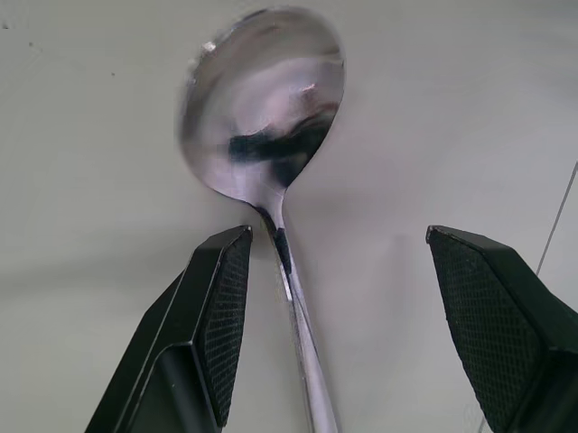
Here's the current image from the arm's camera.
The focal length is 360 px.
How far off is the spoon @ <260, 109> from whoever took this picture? ~9.0 cm
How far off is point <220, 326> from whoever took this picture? ~6.8 cm
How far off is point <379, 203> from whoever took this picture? ~11.6 cm
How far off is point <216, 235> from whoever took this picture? ~8.8 cm
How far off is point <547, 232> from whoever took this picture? ~17.3 cm
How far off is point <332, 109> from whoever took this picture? ~10.0 cm
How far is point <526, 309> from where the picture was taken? ~6.1 cm
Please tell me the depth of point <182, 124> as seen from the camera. ~9.1 cm
